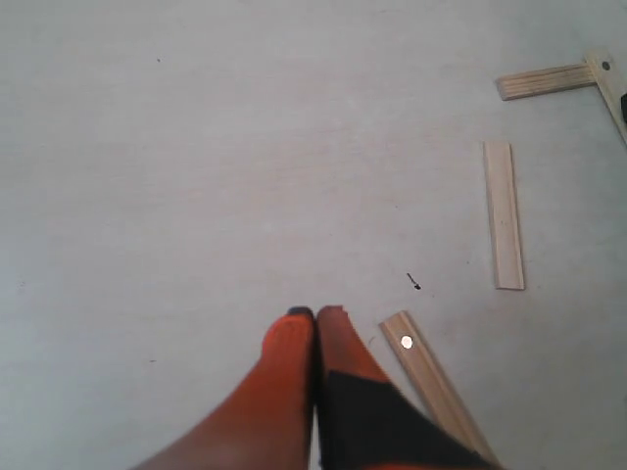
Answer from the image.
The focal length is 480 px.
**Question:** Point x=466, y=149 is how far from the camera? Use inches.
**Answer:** The z-distance from the camera to point x=466, y=149 is 14.3 inches.

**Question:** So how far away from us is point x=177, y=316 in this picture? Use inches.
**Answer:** The range from the camera to point x=177, y=316 is 11.3 inches.

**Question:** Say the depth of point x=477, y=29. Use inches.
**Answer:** The camera is separated from point x=477, y=29 by 15.8 inches.

